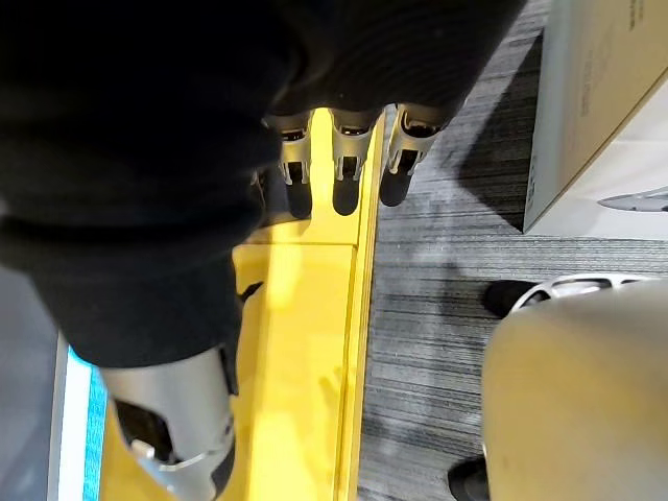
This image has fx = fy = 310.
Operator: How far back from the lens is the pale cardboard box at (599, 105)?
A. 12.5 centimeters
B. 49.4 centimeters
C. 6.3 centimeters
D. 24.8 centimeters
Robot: D
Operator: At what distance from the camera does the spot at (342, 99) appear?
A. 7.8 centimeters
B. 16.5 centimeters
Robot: A
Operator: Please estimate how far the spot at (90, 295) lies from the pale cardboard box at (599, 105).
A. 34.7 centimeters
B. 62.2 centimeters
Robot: A
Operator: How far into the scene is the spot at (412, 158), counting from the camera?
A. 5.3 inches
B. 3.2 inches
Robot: A
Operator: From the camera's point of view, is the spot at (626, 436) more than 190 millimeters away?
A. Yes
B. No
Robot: B
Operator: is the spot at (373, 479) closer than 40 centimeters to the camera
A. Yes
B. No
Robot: B
